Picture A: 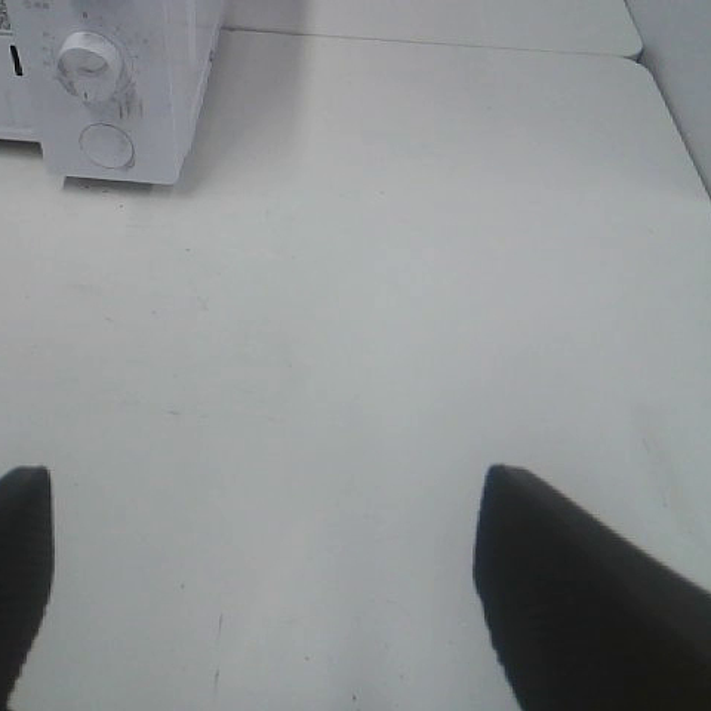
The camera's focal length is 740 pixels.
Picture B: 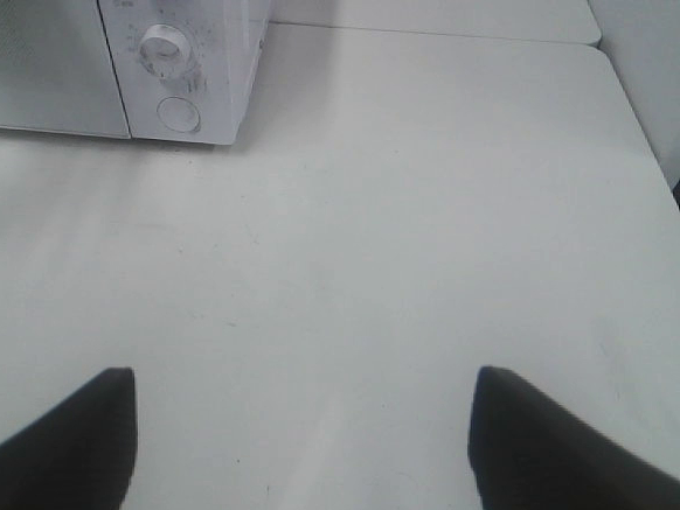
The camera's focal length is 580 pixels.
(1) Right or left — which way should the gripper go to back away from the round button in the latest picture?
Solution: right
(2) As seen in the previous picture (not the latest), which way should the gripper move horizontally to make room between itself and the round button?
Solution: right
